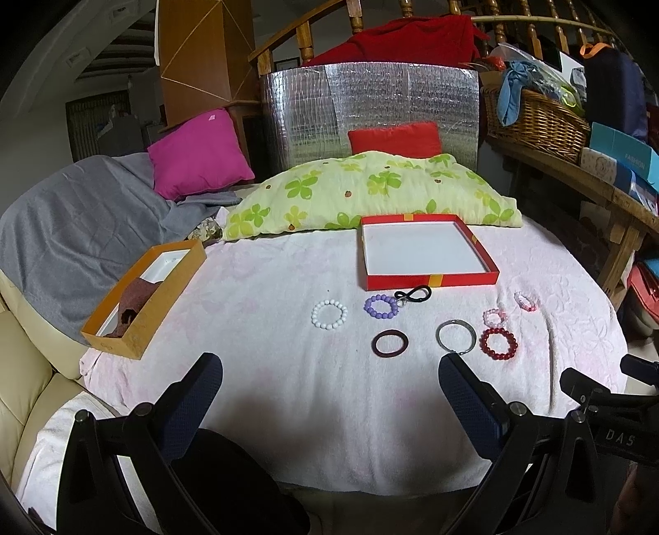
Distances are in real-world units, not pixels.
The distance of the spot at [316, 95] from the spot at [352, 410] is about 1.218 m.
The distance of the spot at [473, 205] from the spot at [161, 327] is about 0.827 m.
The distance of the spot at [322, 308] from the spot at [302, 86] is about 1.072 m.
